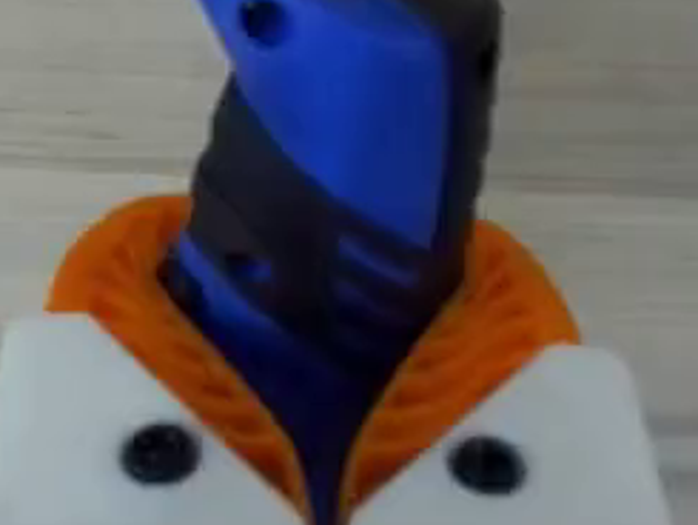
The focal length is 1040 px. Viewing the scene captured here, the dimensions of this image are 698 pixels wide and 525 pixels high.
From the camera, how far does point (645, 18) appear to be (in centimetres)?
34.9

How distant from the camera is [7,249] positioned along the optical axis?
0.387 meters

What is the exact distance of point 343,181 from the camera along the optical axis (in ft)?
0.529

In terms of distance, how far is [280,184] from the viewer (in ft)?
0.538

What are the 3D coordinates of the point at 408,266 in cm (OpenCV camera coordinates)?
(0.9, 0.1, 16.5)

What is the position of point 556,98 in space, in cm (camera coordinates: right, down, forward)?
(7.1, -5.7, 35.8)

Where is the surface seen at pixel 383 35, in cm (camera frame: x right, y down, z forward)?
(0.5, -3.4, 15.2)

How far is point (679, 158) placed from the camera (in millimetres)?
362

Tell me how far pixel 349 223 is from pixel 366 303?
13 mm

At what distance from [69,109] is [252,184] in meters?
0.226

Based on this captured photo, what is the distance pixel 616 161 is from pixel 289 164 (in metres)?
0.226

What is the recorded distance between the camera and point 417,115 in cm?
15.6

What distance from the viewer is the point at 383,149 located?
0.518 feet

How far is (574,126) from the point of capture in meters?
0.361

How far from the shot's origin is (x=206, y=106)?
36.7cm

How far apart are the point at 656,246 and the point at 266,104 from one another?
0.242 metres
